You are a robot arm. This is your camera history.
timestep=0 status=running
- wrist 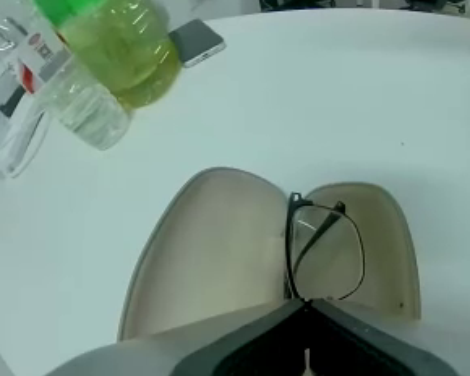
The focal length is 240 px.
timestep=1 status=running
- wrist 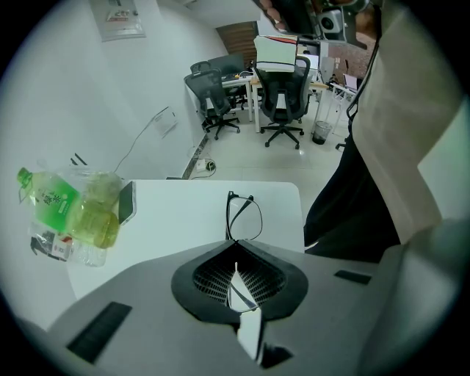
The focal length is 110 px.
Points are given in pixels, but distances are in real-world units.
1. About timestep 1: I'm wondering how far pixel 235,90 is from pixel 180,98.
820 mm
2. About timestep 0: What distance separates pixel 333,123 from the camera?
202 mm
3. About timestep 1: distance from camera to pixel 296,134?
1459 mm
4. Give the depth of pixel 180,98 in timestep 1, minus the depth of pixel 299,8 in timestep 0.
-641 mm
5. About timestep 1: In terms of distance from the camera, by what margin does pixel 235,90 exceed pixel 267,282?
1285 mm
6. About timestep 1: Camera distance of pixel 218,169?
1341 mm
